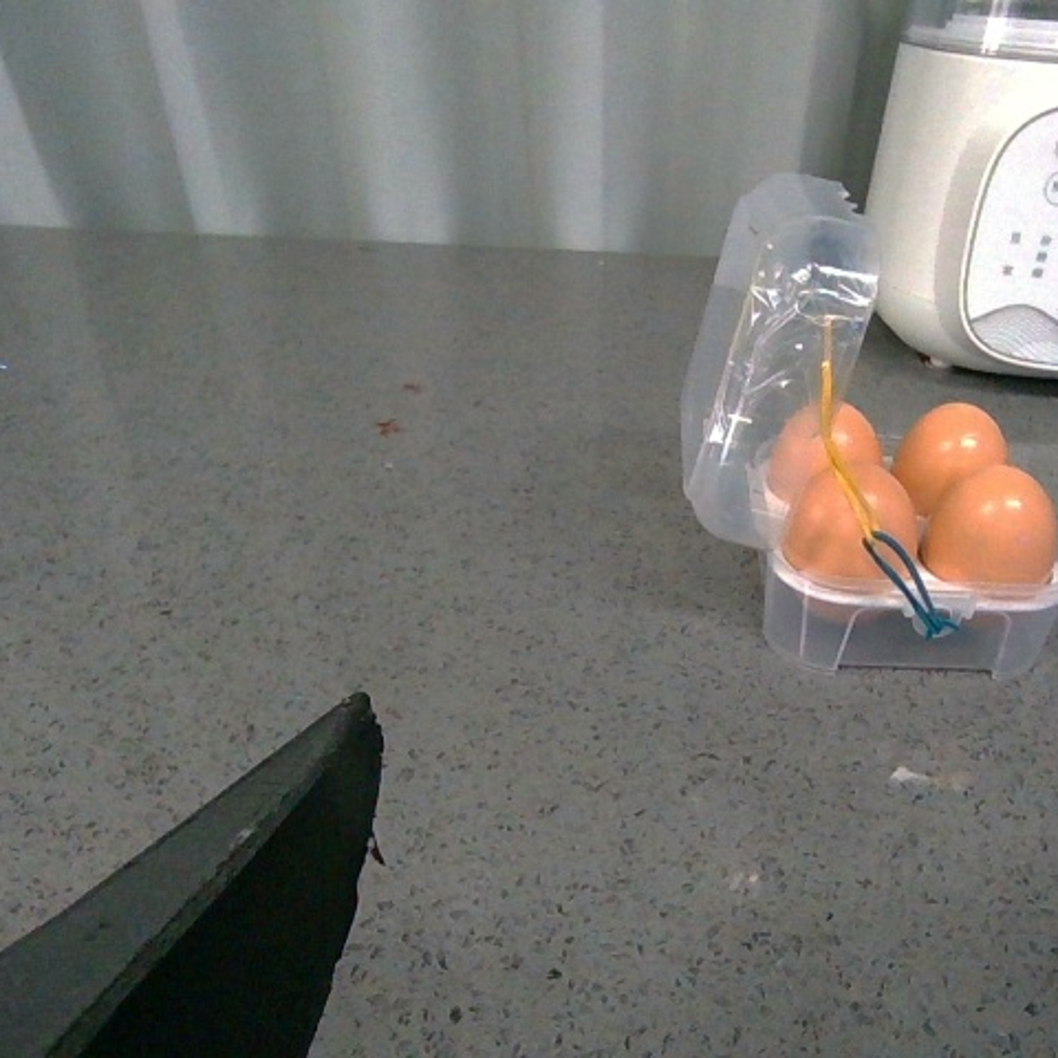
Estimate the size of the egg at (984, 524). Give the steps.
Real size: about 3.9 cm
Edges: (926, 524), (1056, 524)
Size in the image = 1056 - 926 = 130 px
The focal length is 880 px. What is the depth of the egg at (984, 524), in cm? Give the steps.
Depth = focal length * real size / size in the image = 880 * 3.9 / 130 = 26.4 cm
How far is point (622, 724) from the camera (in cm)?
26.2
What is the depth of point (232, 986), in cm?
7.1
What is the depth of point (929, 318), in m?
0.497
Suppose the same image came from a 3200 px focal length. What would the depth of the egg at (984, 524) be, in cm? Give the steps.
Depth = focal length * real size / size in the image = 3200 * 3.9 / 130 = 96.0 cm
